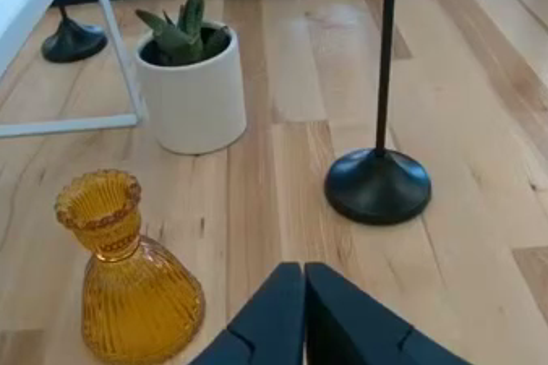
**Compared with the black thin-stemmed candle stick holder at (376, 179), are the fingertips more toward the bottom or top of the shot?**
Bottom

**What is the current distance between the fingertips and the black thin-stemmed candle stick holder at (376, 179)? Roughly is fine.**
Approx. 0.24 metres

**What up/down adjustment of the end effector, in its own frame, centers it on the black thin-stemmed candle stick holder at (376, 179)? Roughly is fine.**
Down: 0.05 metres

